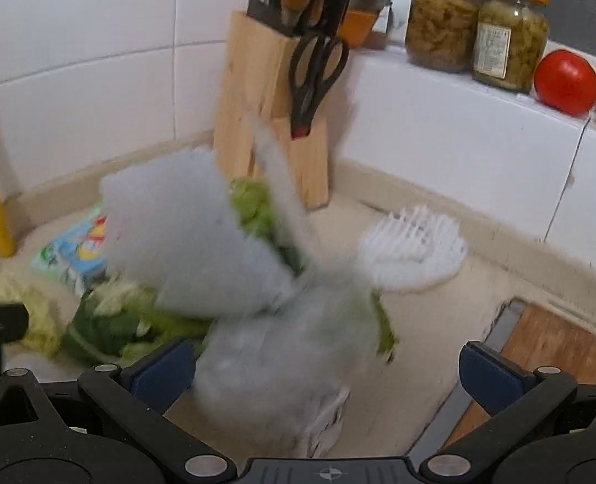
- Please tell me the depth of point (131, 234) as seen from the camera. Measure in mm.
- 179 mm
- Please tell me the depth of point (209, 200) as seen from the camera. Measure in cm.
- 15.5 cm
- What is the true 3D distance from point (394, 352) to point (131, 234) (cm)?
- 19.9 cm
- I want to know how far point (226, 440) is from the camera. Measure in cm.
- 21.5 cm
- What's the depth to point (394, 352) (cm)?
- 28.5 cm
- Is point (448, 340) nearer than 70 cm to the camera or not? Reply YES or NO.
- YES
